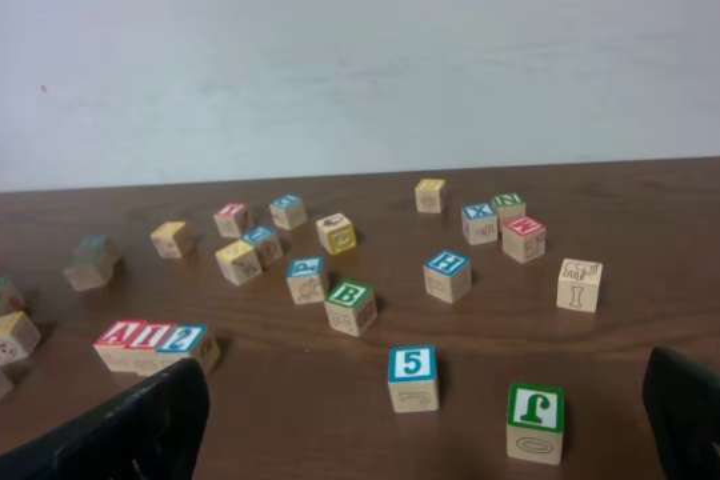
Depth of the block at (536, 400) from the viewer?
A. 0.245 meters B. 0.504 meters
A
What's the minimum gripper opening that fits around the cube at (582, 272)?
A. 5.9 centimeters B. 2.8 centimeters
B
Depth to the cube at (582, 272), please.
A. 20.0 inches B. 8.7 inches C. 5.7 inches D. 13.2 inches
D
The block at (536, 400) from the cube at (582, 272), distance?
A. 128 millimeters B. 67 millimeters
A
